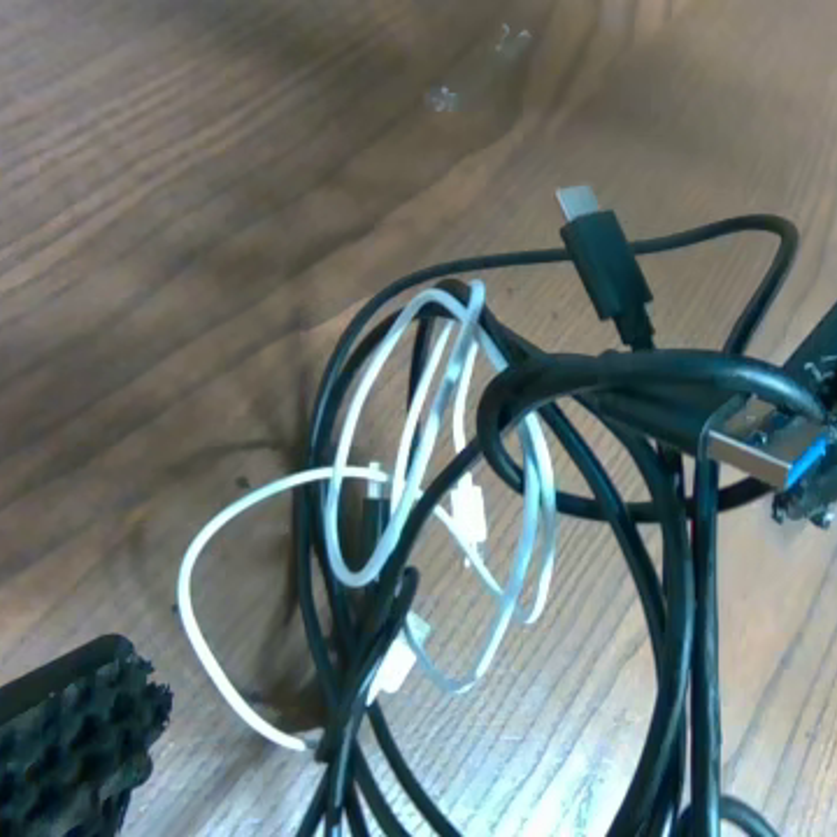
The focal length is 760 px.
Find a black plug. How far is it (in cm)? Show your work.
Pixel: (594, 233)
Edges: (581, 280), (634, 255)
Size in pixels = √((634 - 581)² + (280 - 255)²) = 59 px
True size ≈ 1.2 cm
Distance from the camera = focal length · true size / size in pixels = 760 · 1.2 / 59 = 15.5 cm
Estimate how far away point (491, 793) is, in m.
0.259
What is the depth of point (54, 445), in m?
0.226
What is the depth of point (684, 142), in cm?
42.5
